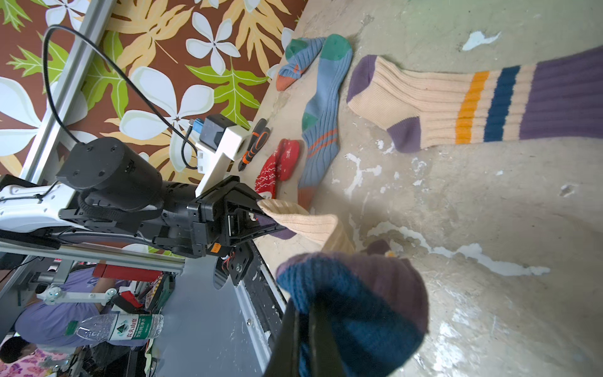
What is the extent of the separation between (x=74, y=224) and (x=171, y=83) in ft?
1.421

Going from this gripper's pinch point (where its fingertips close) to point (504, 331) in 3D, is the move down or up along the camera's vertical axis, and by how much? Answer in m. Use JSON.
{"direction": "down", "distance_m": 0.044}

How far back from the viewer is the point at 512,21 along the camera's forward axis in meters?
0.207

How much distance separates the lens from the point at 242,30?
64.1cm

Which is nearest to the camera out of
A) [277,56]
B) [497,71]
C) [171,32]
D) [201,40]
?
[497,71]

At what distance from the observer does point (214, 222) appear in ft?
0.822

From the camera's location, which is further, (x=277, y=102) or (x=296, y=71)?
(x=277, y=102)

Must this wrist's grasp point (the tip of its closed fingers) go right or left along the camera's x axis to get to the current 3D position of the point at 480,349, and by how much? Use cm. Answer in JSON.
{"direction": "right", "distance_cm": 13.2}

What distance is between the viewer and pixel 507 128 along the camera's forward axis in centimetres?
17.8

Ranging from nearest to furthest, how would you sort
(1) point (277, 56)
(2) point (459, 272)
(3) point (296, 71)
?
(2) point (459, 272) → (3) point (296, 71) → (1) point (277, 56)

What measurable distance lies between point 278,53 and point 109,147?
0.638 meters

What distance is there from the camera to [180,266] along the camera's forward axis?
28.53 inches

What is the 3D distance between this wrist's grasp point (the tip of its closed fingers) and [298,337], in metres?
0.025

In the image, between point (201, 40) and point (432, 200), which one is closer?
point (432, 200)

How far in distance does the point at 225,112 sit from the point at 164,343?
68.5 centimetres

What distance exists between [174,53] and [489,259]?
748mm

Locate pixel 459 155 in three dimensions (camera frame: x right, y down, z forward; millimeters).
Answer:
(154, -29, 205)

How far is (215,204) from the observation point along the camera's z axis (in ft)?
0.765

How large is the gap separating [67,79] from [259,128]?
423 millimetres

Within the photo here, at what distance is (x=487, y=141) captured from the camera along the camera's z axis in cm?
19.0

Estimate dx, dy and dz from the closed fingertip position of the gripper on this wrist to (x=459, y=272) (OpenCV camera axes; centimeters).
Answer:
(13.3, 1.5, 8.2)

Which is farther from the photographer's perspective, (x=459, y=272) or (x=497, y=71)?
(x=497, y=71)

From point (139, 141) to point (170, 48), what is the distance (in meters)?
0.252

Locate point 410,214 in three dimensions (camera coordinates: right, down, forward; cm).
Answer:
(11.5, 2.6, 22.2)

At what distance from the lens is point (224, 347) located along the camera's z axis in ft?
1.297

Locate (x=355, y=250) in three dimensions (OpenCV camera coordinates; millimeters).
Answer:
(68, 71, 256)

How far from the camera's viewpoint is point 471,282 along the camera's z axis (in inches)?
6.66
